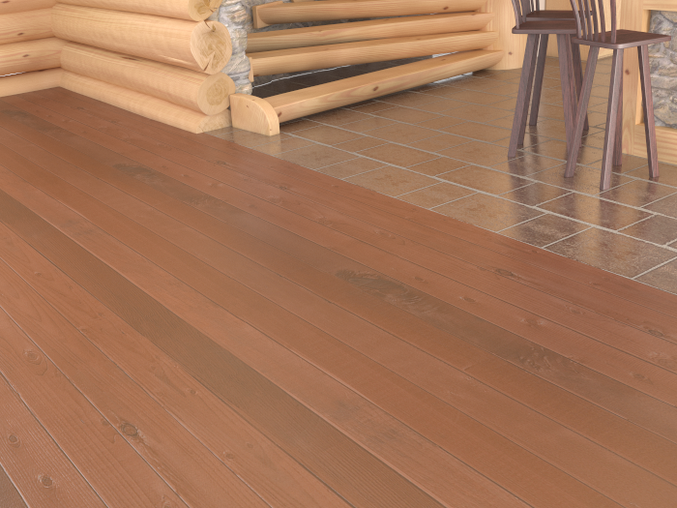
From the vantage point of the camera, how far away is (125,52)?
779 centimetres

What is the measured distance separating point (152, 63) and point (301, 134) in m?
1.80

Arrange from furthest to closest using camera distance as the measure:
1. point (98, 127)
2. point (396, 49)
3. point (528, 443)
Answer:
point (396, 49) → point (98, 127) → point (528, 443)

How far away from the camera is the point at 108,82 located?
829 cm

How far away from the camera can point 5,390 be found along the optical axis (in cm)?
333

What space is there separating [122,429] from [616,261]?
7.99 ft

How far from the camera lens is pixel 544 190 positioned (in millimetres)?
5153

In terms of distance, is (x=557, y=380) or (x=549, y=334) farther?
(x=549, y=334)

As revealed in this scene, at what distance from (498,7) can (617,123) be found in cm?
342

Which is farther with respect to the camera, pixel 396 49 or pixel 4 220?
pixel 396 49

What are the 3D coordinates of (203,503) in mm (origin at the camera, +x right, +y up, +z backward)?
(-414, -764, -2659)

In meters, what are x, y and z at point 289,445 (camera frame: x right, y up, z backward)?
(-0.17, -0.64, -2.91)

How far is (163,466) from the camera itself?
284 centimetres

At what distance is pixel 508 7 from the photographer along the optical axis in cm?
839

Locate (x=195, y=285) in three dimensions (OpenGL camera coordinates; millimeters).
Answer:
(-691, -154, -4143)

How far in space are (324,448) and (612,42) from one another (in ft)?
10.1

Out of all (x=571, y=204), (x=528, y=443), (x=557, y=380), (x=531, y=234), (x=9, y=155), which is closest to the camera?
(x=528, y=443)

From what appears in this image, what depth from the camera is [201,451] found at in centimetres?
291

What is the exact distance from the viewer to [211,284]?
4143 mm

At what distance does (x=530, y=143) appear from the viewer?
6083 mm

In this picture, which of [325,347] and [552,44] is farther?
[552,44]

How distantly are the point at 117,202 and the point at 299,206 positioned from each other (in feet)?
3.90

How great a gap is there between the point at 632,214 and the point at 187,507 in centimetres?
308
